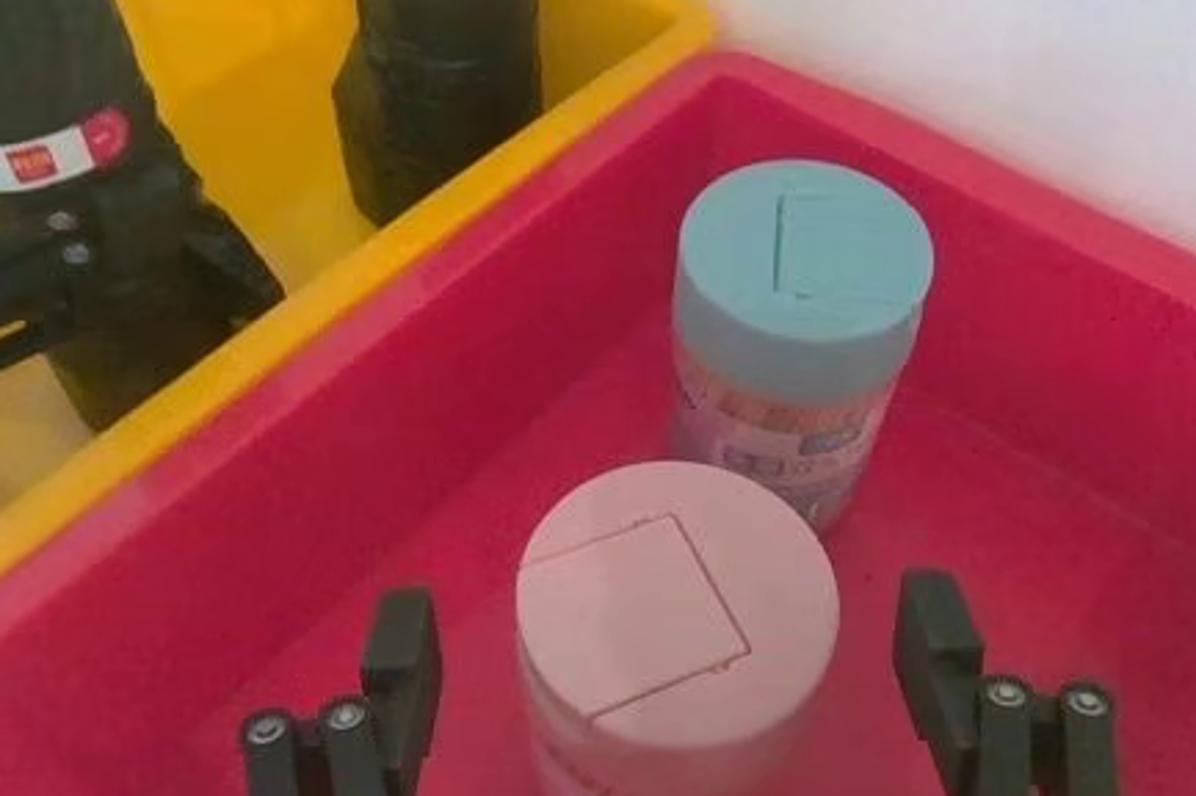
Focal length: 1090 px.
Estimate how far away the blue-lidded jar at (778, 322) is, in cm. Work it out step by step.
True span ≈ 4.7 cm
Opposite edges: (675, 278), (898, 375)
Apparent span = sqrt((898 - 675)^2 + (375 - 278)^2) = 243 px
Distance = focal length * true span / apparent span = 1090 * 4.7 / 243 = 21.1 cm
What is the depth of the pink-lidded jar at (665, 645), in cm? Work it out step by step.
True span ≈ 4.7 cm
Opposite edges: (517, 656), (834, 634)
Apparent span = sqrt((834 - 517)^2 + (656 - 634)^2) = 318 px
Distance = focal length * true span / apparent span = 1090 * 4.7 / 318 = 16.1 cm
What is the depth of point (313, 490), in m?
0.219
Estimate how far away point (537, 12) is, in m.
0.272
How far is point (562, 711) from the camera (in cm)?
15.6
